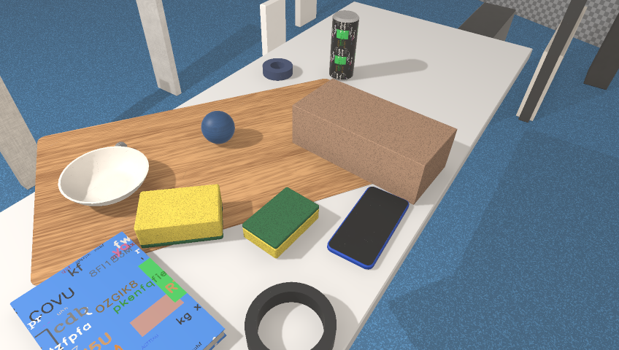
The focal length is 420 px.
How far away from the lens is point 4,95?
163.0cm

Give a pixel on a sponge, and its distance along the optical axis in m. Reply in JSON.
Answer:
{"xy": [280, 222], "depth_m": 0.562}

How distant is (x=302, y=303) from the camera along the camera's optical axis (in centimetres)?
50.4

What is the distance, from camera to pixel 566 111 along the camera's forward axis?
8.033ft

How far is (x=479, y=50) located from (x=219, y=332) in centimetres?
89.9

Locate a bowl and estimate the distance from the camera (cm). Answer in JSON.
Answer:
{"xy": [104, 176], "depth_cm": 65.3}

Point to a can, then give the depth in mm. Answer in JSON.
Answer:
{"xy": [343, 44], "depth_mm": 837}

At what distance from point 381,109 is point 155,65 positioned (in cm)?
207.5

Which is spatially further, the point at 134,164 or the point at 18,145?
the point at 18,145

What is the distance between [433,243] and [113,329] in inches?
57.04

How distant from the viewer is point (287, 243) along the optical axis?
0.554 metres

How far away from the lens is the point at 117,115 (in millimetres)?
2308

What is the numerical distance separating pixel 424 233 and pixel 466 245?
17.3cm

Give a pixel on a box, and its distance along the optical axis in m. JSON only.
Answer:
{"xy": [373, 138], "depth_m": 0.618}

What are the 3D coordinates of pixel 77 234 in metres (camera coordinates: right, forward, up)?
(-0.319, 0.572, -0.082)

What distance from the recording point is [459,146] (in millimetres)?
739

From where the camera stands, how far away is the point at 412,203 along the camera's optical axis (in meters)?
0.627

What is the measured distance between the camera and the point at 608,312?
1496 millimetres

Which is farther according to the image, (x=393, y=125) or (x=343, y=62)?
(x=343, y=62)

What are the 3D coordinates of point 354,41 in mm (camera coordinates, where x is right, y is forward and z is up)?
(91, 840, 271)
